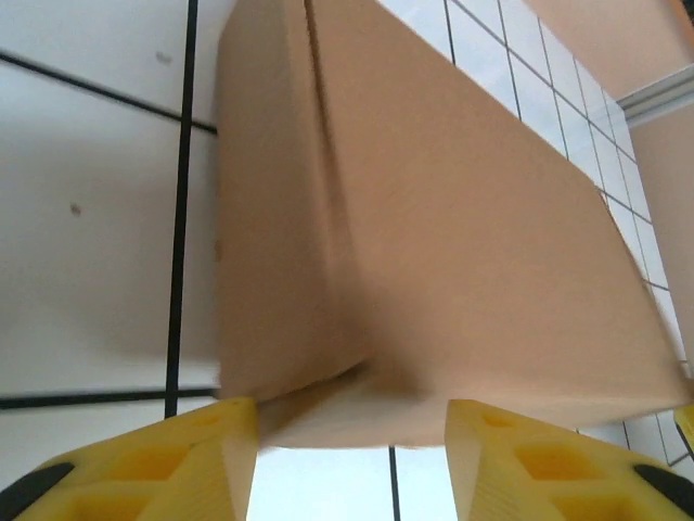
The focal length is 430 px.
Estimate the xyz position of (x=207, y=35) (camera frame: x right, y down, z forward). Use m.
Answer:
(-0.058, -0.096, 0.180)

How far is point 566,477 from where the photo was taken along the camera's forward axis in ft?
0.238

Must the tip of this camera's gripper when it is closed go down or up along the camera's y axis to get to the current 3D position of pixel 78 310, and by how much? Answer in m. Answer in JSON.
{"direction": "up", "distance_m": 0.020}

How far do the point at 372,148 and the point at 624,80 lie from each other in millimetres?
733

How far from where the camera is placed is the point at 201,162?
16.4cm

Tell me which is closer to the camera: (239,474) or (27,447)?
(239,474)

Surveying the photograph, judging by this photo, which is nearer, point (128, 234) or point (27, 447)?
point (27, 447)

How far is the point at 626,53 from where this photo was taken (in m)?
0.621

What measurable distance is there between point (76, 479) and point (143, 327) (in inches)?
3.16

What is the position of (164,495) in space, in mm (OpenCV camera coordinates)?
(-24, 31, 57)

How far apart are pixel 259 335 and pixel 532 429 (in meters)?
0.076

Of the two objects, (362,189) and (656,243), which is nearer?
(362,189)

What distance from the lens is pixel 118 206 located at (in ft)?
0.460

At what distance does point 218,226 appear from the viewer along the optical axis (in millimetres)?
160

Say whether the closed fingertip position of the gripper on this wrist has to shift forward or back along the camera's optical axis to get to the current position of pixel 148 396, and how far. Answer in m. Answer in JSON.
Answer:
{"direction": "forward", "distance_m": 0.038}

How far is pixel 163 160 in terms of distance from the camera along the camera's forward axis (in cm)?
15.4

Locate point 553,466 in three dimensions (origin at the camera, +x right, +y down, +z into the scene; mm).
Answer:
(36, 35, 73)

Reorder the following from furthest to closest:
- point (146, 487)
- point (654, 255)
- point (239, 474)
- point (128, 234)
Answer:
point (654, 255) → point (128, 234) → point (239, 474) → point (146, 487)

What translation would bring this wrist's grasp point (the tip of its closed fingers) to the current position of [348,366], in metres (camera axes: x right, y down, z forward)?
(-0.001, -0.011, 0.003)

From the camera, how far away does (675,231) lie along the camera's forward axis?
657mm

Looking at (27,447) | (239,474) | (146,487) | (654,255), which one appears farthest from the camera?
(654,255)

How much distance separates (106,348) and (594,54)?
28.71 inches

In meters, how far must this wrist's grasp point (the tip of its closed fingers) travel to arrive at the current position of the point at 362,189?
0.068

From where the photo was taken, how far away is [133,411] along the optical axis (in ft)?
0.420

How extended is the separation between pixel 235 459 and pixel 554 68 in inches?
21.86

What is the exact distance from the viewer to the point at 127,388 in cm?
12.9
